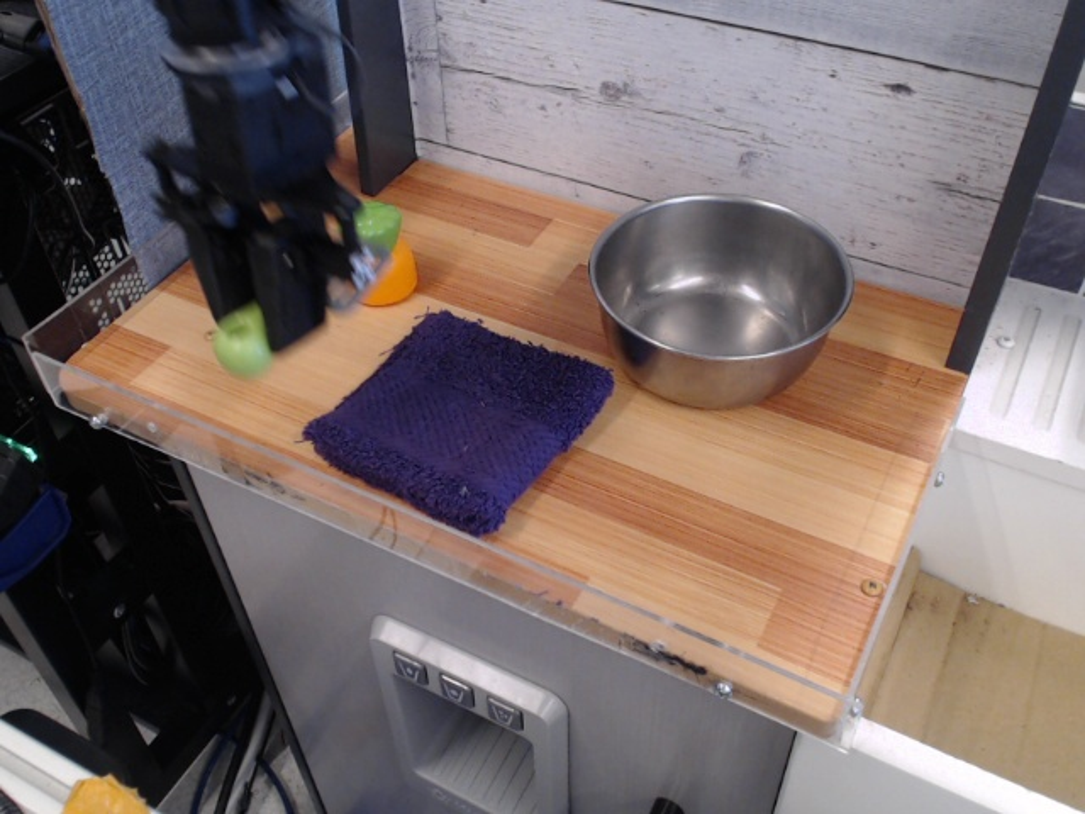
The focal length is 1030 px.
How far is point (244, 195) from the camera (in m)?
0.362
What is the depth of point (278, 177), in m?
0.367
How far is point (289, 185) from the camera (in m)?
0.362
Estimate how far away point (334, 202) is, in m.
0.350
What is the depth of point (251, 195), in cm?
36.0
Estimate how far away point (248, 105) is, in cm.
34.6
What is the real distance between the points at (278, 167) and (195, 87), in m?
0.037
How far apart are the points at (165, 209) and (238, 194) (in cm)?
5.7
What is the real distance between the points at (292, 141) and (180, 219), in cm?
6.4
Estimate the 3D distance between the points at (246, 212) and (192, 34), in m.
0.071
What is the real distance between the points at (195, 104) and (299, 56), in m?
0.039
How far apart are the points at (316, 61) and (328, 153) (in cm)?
3.4
